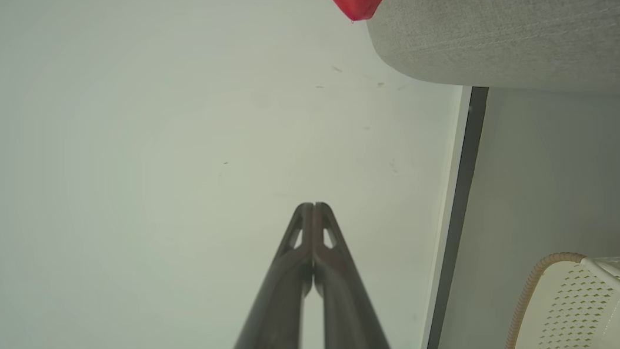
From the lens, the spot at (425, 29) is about 10.7 inches away.
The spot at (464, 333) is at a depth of 29.2 inches.
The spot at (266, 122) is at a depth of 24.5 inches.
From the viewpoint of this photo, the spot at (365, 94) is 24.3 inches away.
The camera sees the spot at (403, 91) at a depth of 24.5 inches.
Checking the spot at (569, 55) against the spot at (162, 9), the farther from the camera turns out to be the spot at (162, 9).
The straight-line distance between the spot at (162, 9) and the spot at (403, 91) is 19.0 inches.
